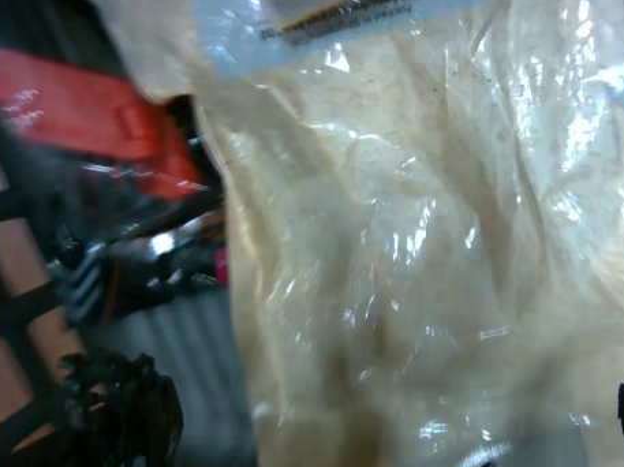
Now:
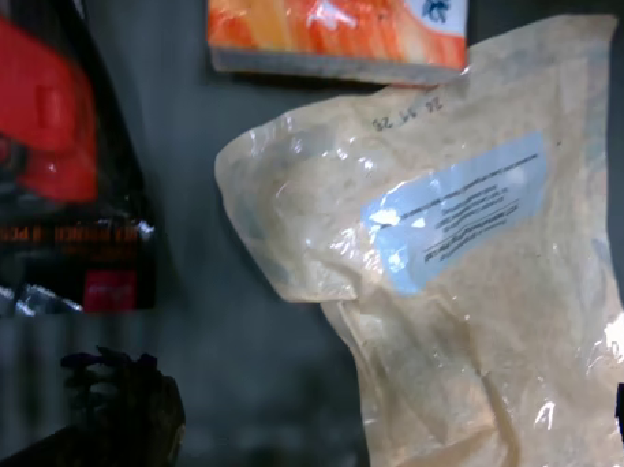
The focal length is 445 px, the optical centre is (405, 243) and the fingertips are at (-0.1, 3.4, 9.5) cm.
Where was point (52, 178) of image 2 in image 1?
[160, 181]
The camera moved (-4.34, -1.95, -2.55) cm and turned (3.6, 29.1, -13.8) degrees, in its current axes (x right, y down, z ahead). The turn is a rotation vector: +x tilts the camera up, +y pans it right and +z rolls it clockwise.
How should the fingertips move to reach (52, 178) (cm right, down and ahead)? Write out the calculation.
In image 1: (160, 181)
Lens distortion: small
Without the rotation = (160, 181) rotated by (-3.6, -29.1, 13.8) degrees = (-250, 52)
Shift in x = -250 − 52 = -302 px
Pixels from centre = -250 − 405 = -655 px
Depth = (focal length × move right − pixels from centre × move ahead) / shift = (445 × (-4.34) − (-655) × (-2.55)) / (-302) = (-1931.3 − 1670.25) / (-302) = -3601.55 / (-302) = 11.9 cm
Right of the camera ≈ -9.6 cm
Down from the camera ≈ -1.8 cm
From the fingertips = (right, down, depth) − fingertips = (-9.6, -1.8, 11.9) − (-0.1, 3.4, 9.5) = (-9.5, -5.2, 2.4) cm
Would closing now pinch that exact spot? no
